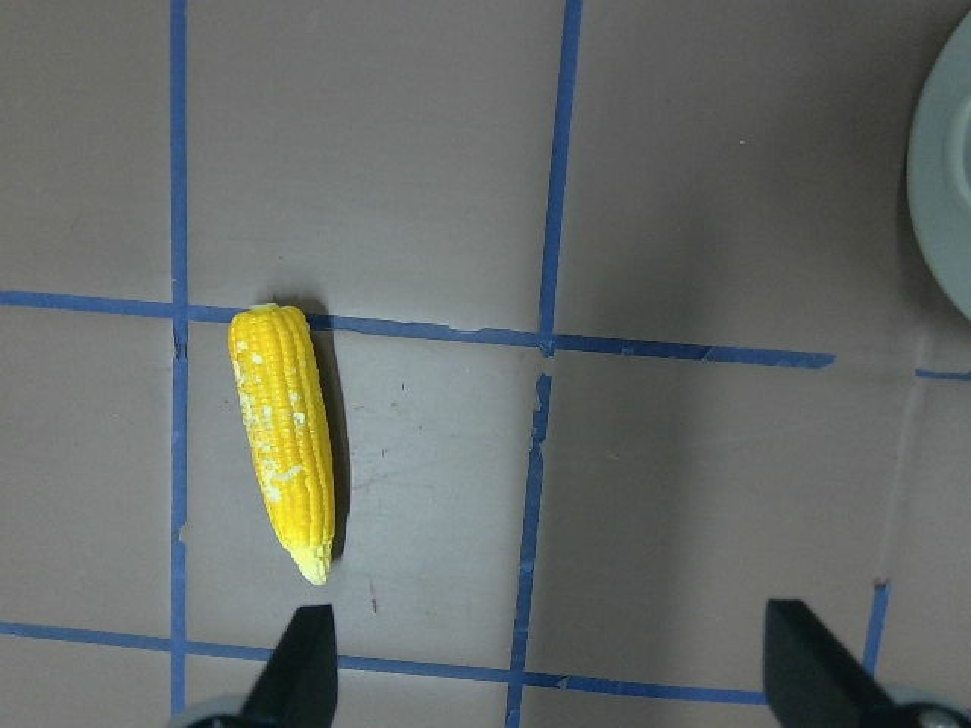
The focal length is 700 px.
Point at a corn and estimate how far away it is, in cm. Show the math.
Pixel: (270, 349)
Edges: (262, 307), (319, 585)
Apparent span = sqrt((319 - 262)^2 + (585 - 307)^2) = 284 px
True span: about 18.1 cm
Depth = focal length * true span / apparent span = 700 * 18.1 / 284 = 44.6 cm
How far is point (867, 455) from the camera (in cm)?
45.3
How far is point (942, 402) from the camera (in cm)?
44.6
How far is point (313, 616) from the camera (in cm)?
13.9
